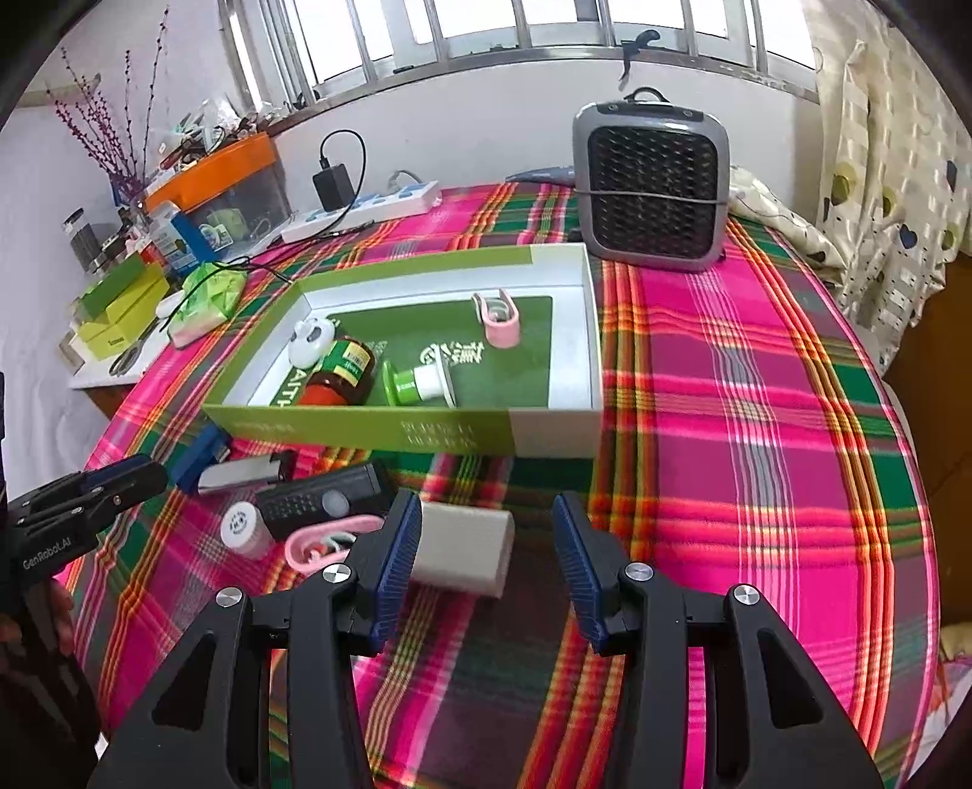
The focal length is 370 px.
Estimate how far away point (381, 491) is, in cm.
15.1
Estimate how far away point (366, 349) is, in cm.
21.8
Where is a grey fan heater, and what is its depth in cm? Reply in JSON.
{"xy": [653, 162], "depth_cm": 19.3}
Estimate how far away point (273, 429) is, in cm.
19.3
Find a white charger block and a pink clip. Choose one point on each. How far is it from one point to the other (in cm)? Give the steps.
White charger block: at (467, 544), depth: about 13.0 cm
Pink clip: at (497, 316), depth: about 22.4 cm
Offset in the image plane: about 10.6 cm
Depth offset = 22.4 - 13.0 = 9.4 cm
Distance = sqrt(offset in the image plane^2 + depth offset^2) = sqrt(10.6^2 + 9.4^2) = 14.2 cm
